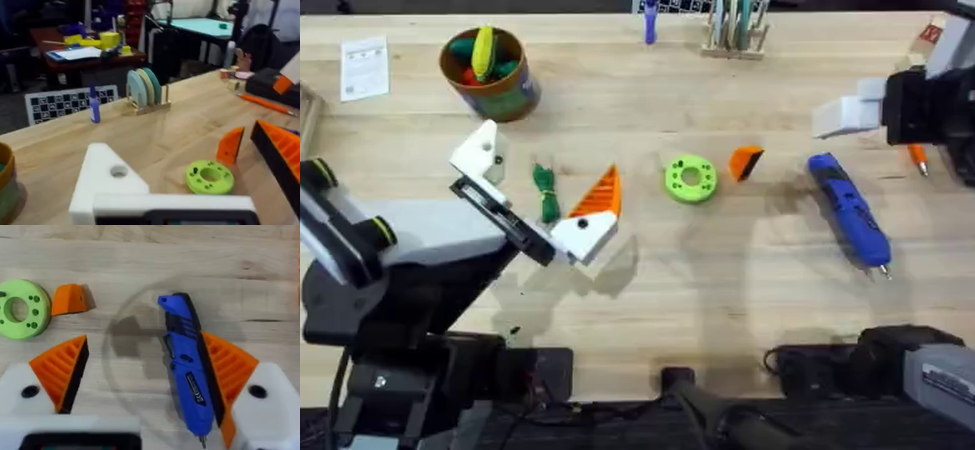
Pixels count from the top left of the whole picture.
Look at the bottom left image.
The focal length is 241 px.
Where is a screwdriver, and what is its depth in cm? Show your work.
Location: (187, 364)
Edges: (169, 295), (209, 431)
Size in pixels = √((209 − 169)² + (431 − 295)²) = 142 px
True size ≈ 19.7 cm
Distance from the camera = focal length × true size ÷ size in pixels = 241 × 19.7 ÷ 142 = 33.4 cm
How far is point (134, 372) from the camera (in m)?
0.372
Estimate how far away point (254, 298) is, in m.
0.352
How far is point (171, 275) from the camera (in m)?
0.355
